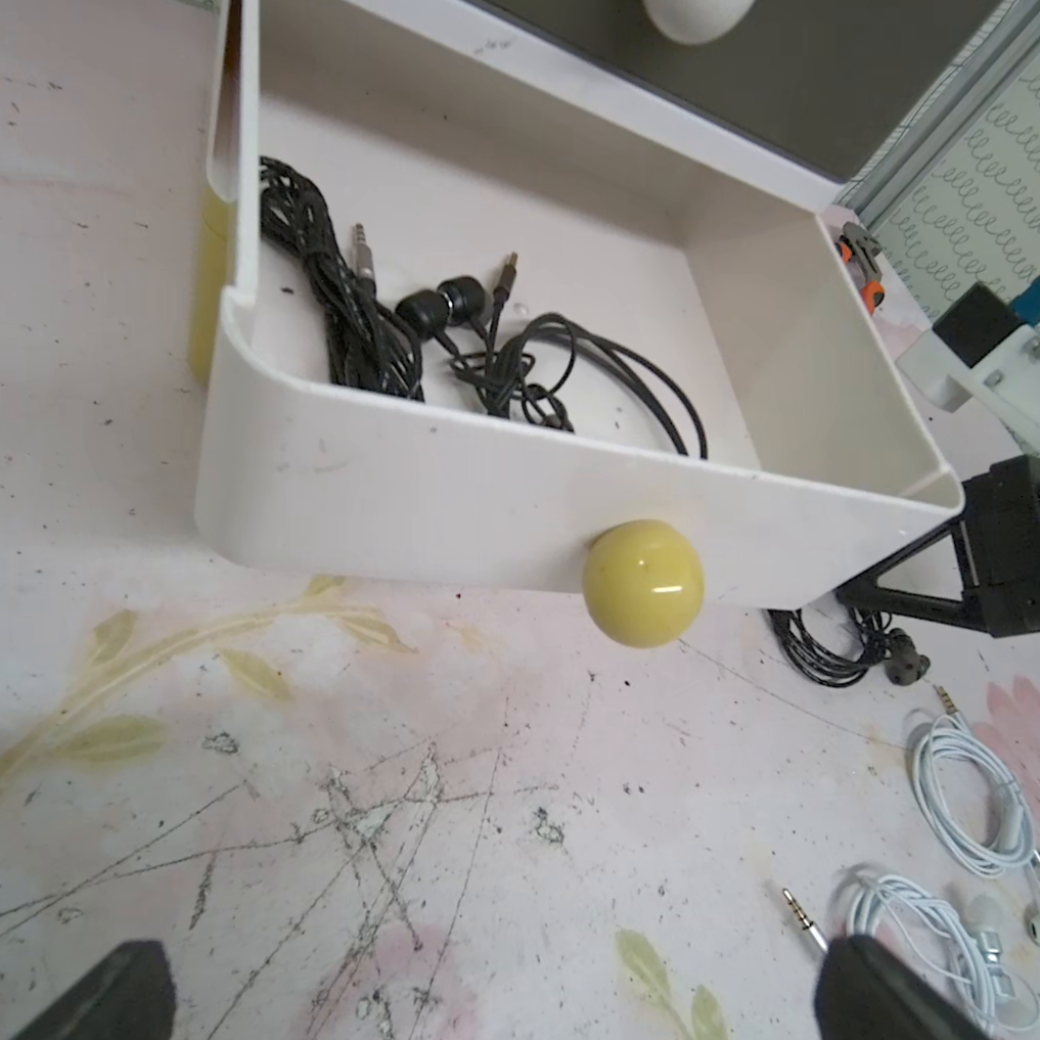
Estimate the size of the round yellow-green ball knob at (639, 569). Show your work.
True size: about 2.8 cm
Edge pixels: (628, 522), (658, 645)
Size in the image = sqrt((658 - 628)^2 + (645 - 522)^2) = 127 px
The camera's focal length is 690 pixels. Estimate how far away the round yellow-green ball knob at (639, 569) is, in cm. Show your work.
Depth = focal length * true size / size in the image = 690 * 2.8 / 127 = 15.2 cm
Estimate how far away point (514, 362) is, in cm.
20.4
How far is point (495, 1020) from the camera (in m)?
0.205
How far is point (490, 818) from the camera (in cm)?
23.3
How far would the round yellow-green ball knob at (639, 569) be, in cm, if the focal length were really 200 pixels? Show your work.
Depth = focal length * true size / size in the image = 200 * 2.8 / 127 = 4.4 cm
